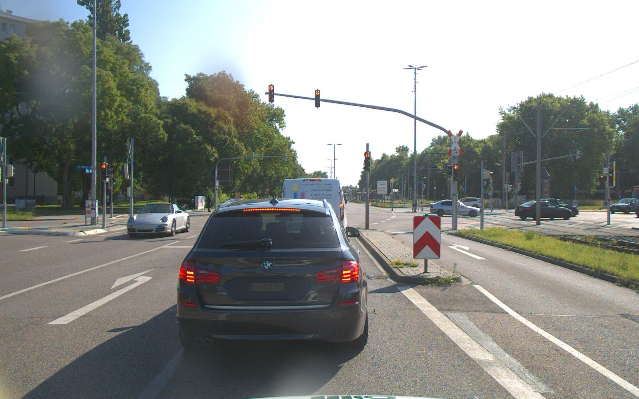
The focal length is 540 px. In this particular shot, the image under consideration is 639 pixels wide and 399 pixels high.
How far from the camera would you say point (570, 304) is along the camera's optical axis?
314 inches

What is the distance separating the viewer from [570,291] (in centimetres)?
902

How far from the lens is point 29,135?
50.9 meters

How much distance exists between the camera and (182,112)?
57.5 meters

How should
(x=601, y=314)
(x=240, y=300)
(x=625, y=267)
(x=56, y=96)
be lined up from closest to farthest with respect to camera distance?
(x=240, y=300), (x=601, y=314), (x=625, y=267), (x=56, y=96)

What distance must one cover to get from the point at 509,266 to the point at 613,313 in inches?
186

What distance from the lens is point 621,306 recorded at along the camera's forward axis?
803 cm

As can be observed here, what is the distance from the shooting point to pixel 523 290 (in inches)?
352

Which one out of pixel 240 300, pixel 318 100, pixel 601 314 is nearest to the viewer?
pixel 240 300

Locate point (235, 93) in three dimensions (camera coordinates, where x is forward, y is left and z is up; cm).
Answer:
(6724, 1120, 1228)

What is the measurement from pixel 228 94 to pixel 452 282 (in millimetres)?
57372

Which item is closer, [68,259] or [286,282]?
[286,282]

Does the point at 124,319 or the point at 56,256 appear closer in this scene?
the point at 124,319

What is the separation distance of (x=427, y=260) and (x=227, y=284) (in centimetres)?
797

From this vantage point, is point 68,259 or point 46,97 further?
point 46,97

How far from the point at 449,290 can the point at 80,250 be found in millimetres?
12077

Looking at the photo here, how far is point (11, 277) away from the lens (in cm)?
1073

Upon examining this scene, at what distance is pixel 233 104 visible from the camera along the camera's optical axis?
62.6 metres

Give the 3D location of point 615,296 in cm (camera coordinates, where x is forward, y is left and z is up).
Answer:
(874, -473, -155)

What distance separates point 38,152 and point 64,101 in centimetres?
653

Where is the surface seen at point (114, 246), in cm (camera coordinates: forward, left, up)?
(1751, 686, -156)

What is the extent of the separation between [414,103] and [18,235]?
4010cm

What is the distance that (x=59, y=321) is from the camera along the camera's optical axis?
6745 millimetres
